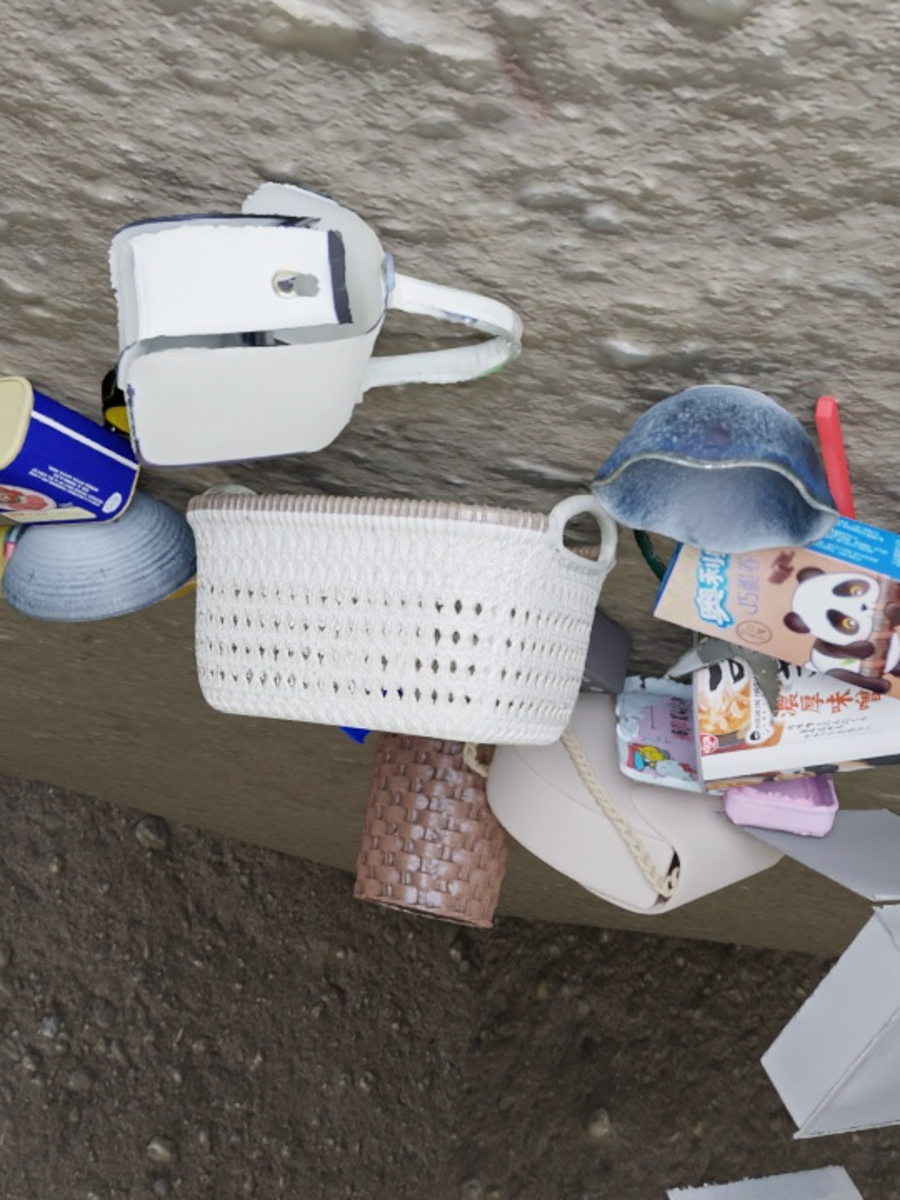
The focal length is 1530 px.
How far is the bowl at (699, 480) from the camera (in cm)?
69.8
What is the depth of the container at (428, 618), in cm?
89.8
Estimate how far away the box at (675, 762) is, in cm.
110.5
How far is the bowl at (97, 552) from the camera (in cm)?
99.0
